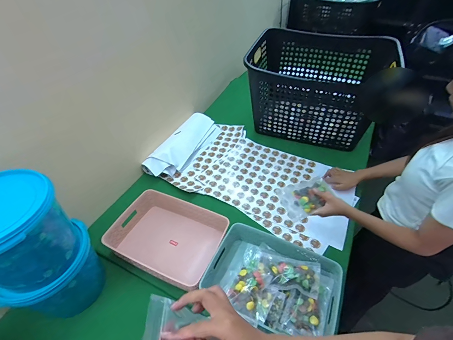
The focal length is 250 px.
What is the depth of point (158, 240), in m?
0.734
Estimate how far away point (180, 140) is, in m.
1.050
